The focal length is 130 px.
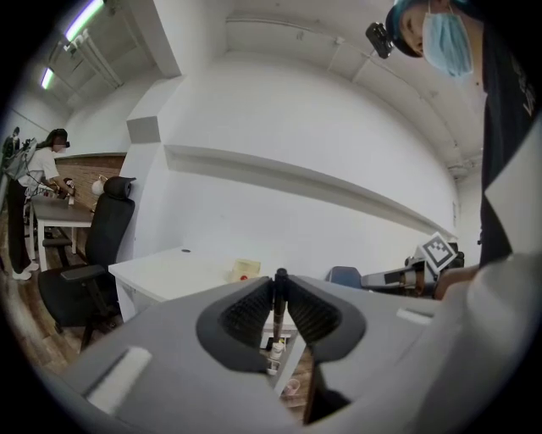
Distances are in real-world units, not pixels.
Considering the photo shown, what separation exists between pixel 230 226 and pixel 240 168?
1.457 ft

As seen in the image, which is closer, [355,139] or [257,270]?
[257,270]

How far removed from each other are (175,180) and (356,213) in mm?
1531

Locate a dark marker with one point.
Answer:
(280, 299)

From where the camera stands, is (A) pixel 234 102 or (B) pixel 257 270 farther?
(A) pixel 234 102

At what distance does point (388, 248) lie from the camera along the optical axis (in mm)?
1024

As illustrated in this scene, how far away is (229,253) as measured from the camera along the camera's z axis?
2.829 ft

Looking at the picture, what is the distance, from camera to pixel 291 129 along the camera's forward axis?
2.617 feet

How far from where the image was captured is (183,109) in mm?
753

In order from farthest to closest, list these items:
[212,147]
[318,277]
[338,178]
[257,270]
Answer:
[318,277] → [338,178] → [212,147] → [257,270]

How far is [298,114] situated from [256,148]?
44.5 cm

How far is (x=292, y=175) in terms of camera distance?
0.956 m

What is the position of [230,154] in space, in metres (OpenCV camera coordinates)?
(-0.283, -0.421, 0.802)

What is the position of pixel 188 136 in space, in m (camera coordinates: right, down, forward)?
(-0.604, -0.573, 0.738)

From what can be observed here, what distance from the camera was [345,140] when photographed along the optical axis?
0.833 meters

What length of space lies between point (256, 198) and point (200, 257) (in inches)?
21.45

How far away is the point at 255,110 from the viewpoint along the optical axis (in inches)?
31.26

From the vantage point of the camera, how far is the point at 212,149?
0.762 m
